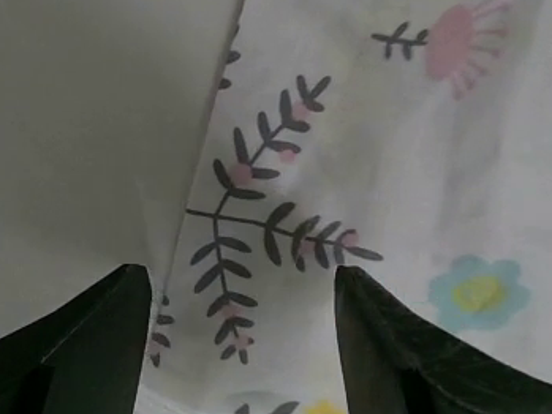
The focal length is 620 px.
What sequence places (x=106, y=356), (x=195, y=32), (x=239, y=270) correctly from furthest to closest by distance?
(x=239, y=270)
(x=195, y=32)
(x=106, y=356)

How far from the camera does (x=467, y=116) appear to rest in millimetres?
150

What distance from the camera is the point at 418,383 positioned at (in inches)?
3.08

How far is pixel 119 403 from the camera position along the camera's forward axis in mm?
120

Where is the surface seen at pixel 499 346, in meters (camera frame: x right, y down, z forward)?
(0.062, 0.039, 0.173)

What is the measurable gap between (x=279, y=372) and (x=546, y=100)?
0.320 feet

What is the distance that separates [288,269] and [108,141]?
55mm

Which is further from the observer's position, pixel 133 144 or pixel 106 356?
pixel 133 144

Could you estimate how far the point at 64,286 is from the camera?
0.15m

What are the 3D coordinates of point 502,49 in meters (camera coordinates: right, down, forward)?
(0.053, -0.037, 0.145)

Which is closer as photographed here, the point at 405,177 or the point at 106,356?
the point at 106,356

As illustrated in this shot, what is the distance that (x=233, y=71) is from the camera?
140mm

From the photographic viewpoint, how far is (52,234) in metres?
0.15

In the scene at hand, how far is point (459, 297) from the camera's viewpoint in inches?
6.55

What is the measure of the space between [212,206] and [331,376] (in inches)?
2.34

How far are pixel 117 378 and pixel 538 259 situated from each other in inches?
4.41

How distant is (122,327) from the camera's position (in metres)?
0.12

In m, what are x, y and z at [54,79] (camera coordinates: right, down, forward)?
(-0.049, -0.028, 0.137)

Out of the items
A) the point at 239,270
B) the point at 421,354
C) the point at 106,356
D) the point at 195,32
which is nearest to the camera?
the point at 421,354

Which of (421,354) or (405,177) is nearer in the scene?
(421,354)

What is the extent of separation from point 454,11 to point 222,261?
3.18 inches

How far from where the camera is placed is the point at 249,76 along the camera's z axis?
0.462ft

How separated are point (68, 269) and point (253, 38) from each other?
0.07 metres
